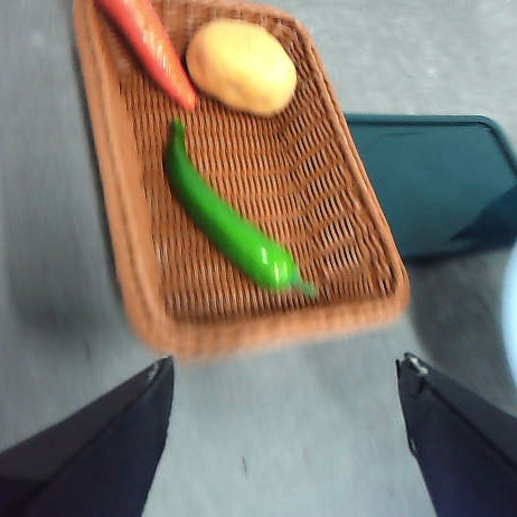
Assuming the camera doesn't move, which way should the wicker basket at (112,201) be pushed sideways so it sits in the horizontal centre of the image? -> right
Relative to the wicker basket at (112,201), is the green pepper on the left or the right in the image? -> right
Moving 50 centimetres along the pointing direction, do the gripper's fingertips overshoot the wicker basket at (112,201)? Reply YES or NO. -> YES
